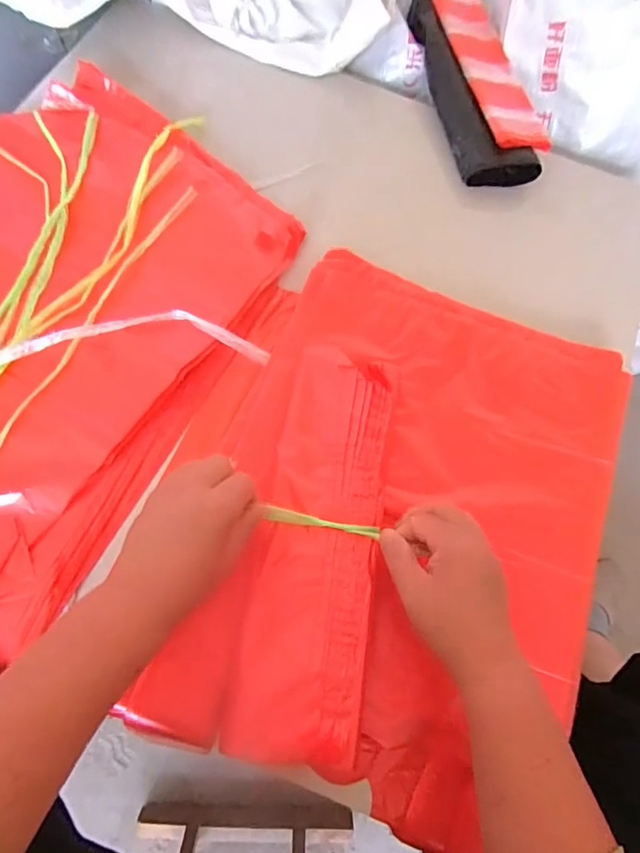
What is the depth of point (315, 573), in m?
0.41
